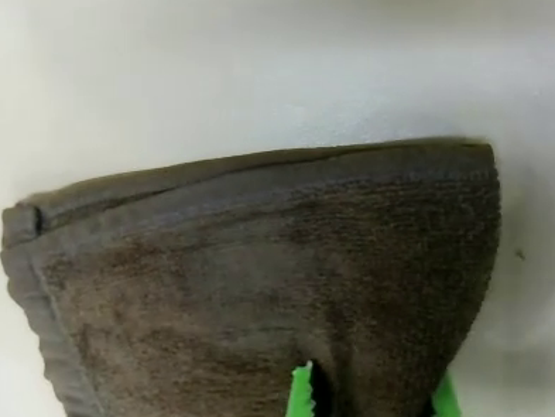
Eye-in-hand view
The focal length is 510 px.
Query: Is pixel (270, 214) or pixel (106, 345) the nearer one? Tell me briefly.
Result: pixel (270, 214)
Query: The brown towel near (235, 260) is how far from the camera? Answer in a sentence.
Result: It's about 14.0 centimeters away.
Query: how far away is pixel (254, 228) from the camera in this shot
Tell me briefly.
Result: Looks like 13.6 centimeters.
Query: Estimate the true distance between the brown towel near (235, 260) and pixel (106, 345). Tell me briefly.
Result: Somewhere around 5.6 centimeters.
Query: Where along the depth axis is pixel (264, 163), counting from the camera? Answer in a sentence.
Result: The depth is 13.7 centimeters.
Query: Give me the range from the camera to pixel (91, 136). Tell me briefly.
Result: About 15.2 centimeters.
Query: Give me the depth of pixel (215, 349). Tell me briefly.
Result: Depth: 14.9 centimeters.
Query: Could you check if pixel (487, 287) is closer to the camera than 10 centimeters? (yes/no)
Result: no
